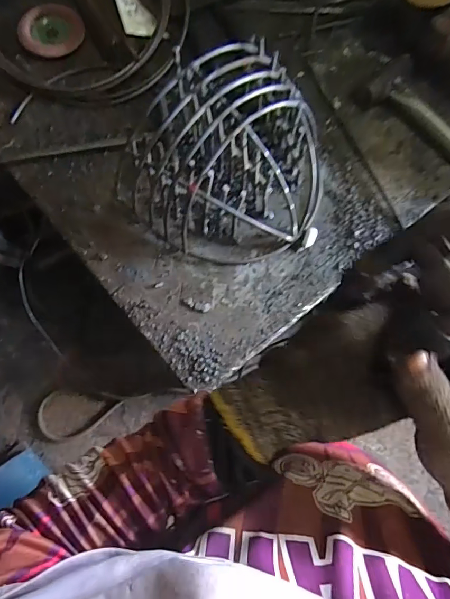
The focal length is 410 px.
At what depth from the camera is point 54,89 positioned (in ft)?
1.770

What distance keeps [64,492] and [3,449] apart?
121.4 cm

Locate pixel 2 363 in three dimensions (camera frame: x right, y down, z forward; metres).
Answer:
(-0.745, 0.215, 1.299)

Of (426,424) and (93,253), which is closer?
(426,424)

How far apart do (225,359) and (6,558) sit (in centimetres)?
26.6

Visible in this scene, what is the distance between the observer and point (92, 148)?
510 millimetres

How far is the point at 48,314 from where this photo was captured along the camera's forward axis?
1306 millimetres

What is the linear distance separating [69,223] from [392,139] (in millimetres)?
413

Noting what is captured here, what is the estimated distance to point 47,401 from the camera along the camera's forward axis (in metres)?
1.282

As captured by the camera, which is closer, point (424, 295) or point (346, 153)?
point (424, 295)

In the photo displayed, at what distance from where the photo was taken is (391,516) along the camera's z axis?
0.946 feet

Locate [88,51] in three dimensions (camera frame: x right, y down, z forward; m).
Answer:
(-0.184, -0.330, 0.562)

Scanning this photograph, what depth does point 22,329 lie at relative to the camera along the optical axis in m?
1.318

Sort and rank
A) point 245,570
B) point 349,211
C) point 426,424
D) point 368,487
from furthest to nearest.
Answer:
point 349,211
point 368,487
point 426,424
point 245,570

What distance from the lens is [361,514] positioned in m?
0.280

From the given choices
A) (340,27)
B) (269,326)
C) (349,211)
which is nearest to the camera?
(269,326)

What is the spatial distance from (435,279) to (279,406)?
123 mm

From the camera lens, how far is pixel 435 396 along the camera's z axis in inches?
9.48

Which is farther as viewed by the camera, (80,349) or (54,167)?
(80,349)

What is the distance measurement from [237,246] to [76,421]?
1.049m

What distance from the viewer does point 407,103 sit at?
0.530 metres

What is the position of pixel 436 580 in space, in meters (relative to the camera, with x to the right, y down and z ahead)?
(0.131, 0.176, 0.247)

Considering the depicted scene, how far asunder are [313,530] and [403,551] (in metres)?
0.060
